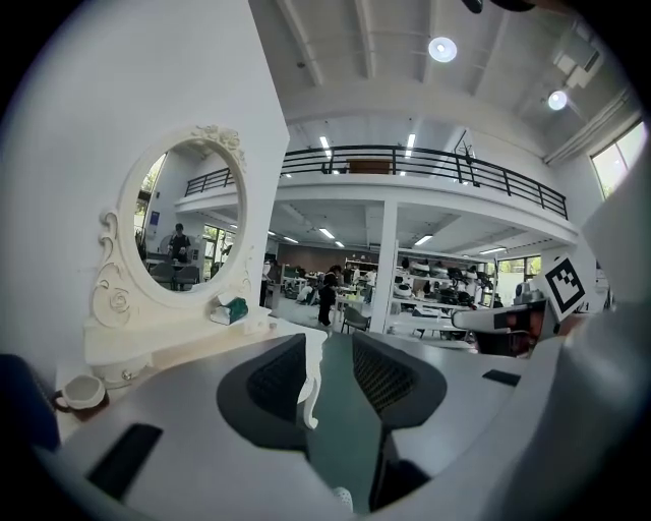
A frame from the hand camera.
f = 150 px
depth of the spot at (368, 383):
7 cm
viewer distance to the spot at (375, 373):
7 cm
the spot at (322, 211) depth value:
354 cm
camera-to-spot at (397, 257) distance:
228 cm
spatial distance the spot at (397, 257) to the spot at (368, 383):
246 cm
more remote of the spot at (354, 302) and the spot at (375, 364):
the spot at (354, 302)
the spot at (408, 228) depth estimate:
386 cm
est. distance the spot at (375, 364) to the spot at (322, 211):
368 cm
